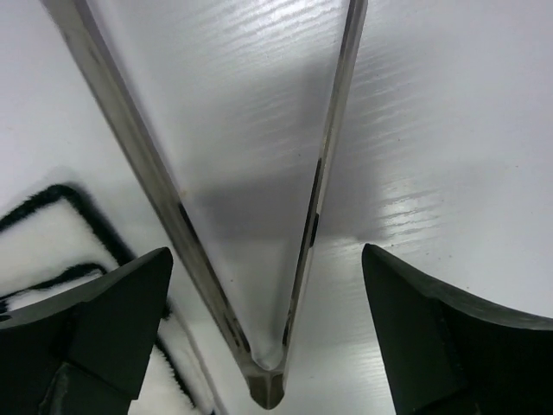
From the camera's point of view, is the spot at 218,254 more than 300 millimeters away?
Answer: No
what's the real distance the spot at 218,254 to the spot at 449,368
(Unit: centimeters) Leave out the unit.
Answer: 11.6
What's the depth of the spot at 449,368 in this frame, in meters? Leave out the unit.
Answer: 0.075
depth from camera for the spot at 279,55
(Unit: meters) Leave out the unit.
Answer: 0.132
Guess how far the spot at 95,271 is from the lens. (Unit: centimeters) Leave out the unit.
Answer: 16.4
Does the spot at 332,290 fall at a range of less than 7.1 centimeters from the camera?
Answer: No
